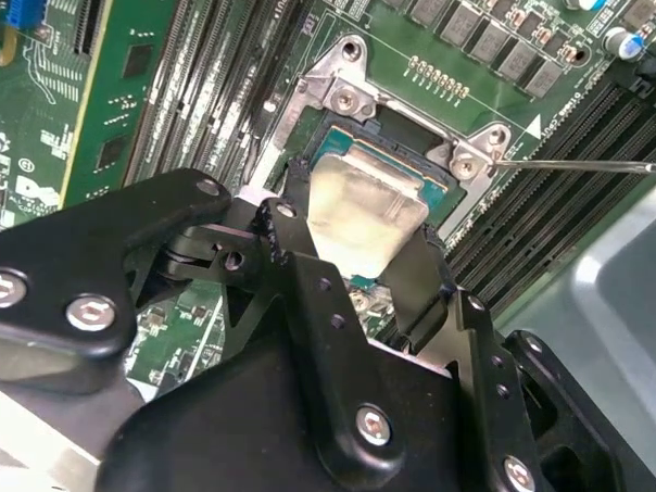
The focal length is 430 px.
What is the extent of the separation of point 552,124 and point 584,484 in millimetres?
106

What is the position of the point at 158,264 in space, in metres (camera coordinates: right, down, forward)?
(-0.038, 0.004, 0.096)

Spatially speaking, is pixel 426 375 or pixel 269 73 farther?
pixel 269 73

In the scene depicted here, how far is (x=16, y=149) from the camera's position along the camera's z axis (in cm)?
14.7

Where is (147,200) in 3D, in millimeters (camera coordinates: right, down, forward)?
(-37, -9, 89)

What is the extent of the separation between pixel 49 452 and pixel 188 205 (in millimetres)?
53

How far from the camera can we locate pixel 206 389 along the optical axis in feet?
0.206

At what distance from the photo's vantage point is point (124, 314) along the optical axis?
2.50 inches

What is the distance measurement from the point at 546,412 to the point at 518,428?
27mm

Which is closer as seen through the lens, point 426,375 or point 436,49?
point 426,375

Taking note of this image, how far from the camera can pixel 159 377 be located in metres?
0.219

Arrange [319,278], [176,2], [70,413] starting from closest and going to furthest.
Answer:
[70,413] < [319,278] < [176,2]

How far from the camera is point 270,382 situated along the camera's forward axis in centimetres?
6.9

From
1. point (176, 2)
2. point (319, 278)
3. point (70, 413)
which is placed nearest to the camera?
point (70, 413)

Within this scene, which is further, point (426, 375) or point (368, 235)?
point (368, 235)

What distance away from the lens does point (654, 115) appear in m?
0.135

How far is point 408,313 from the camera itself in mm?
134

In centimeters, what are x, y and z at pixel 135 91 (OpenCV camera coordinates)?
(-5.5, -4.4, 12.3)

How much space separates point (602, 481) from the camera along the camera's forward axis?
3.25 inches

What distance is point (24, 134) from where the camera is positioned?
0.473ft

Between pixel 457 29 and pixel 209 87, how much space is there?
0.076m

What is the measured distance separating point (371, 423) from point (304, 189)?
0.266ft

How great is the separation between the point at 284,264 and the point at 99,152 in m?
0.071
